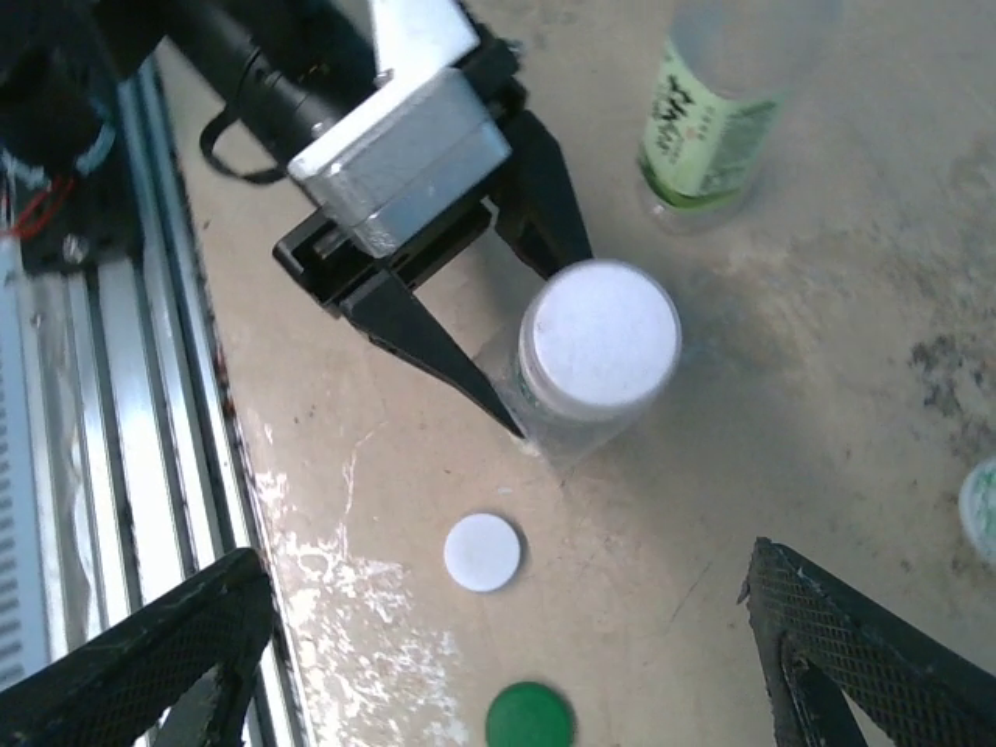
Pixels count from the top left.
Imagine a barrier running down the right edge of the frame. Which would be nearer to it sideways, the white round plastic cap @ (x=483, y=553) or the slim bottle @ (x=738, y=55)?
the slim bottle

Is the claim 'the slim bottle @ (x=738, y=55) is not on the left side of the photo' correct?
yes

